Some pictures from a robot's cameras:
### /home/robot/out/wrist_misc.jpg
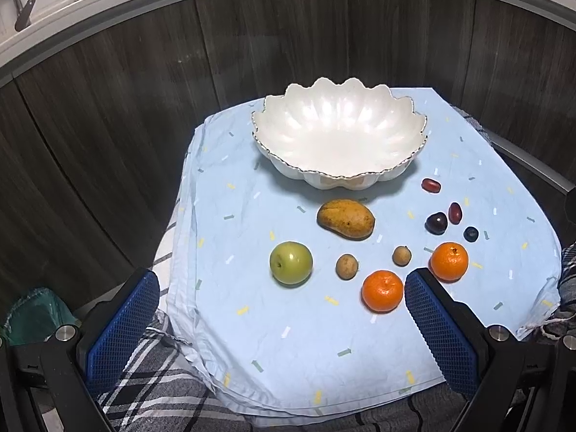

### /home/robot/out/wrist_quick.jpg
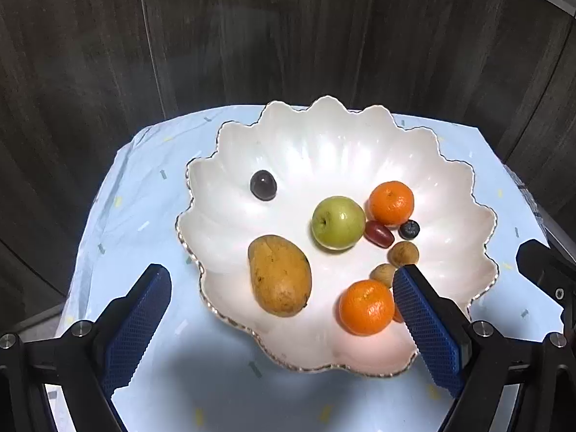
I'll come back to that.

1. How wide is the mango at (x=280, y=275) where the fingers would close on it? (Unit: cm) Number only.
4.7
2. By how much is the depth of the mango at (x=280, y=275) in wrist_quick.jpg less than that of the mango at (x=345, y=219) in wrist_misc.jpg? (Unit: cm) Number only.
14.2
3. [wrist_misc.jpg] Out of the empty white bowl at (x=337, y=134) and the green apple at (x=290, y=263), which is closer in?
green apple
